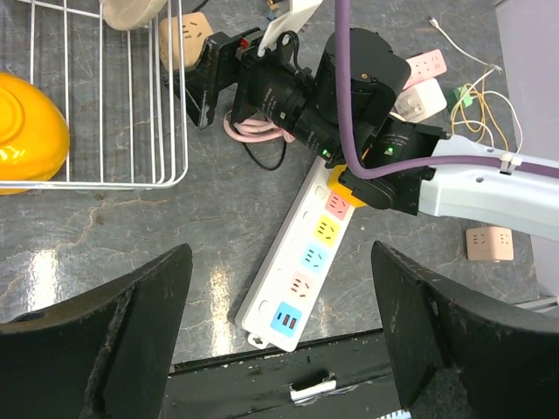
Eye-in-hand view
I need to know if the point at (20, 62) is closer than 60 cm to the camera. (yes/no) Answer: Yes
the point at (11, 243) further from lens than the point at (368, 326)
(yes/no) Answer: No
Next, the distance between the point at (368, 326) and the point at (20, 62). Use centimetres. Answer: approx 53.1 cm
